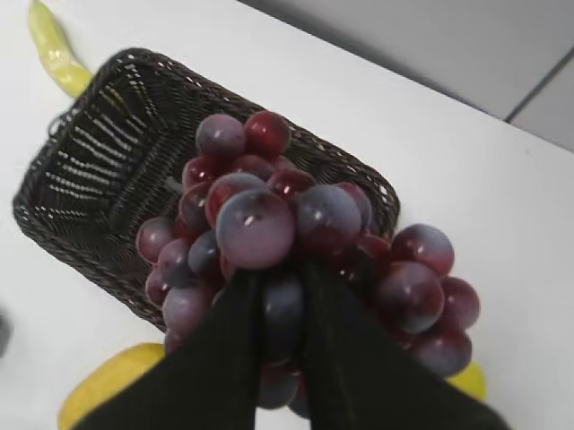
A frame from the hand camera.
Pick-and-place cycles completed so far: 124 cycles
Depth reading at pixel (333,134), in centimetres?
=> 46.5 cm
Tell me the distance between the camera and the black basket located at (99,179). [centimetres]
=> 46.5 cm
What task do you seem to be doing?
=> Moving fruit into or out of a basket
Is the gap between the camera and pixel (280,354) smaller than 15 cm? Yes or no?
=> yes
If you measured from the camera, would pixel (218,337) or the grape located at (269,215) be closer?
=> pixel (218,337)
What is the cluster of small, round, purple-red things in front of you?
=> A bunch of grapes
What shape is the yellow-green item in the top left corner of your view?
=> It is long, thin and slightly curved.
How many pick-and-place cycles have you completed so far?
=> I have completed 124 cycles so far.
